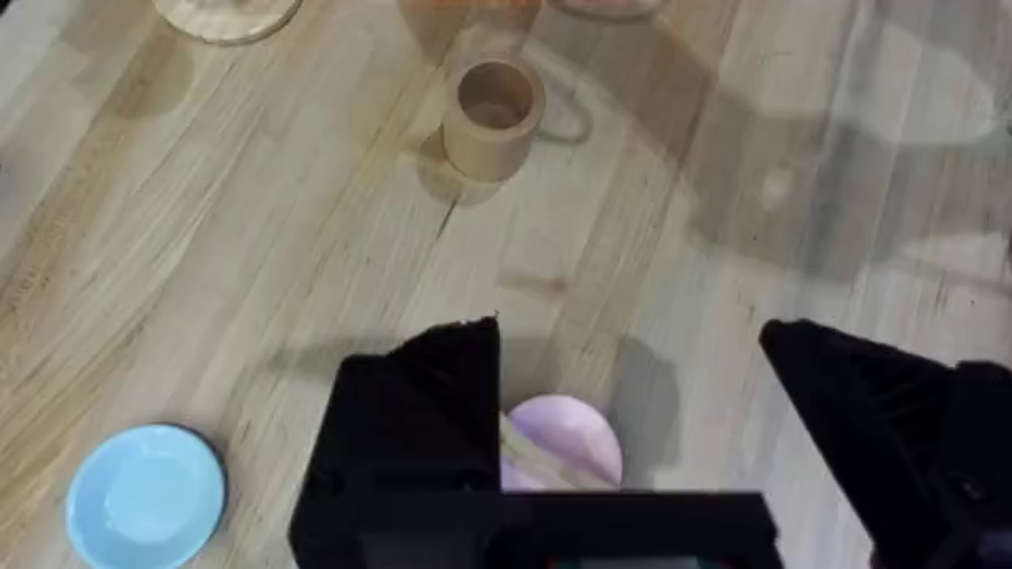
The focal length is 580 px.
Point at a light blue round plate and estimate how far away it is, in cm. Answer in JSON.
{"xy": [146, 497], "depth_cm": 31.4}
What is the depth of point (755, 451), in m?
0.36
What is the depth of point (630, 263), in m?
0.38
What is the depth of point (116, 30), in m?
0.38
